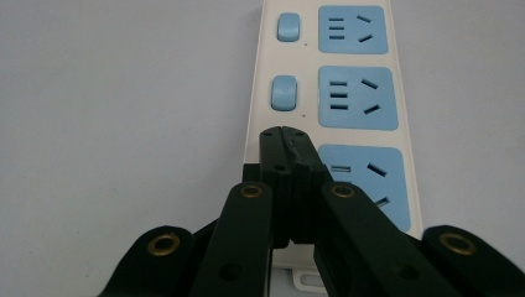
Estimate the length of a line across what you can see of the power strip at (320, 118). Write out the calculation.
Physical size ≈ 6.9 cm
Opposite edges: (250, 118), (406, 118)
Size in the image = 406 − 250 = 156 px
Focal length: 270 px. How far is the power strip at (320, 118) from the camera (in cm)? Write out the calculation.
Distance = focal length × physical size / size in the image = 270 × 6.9 / 156 = 11.9 cm
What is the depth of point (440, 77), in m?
0.158
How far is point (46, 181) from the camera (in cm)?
14.8
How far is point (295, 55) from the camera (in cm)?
13.5
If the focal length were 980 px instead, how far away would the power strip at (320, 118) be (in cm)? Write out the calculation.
Distance = focal length × physical size / size in the image = 980 × 6.9 / 156 = 43.3 cm
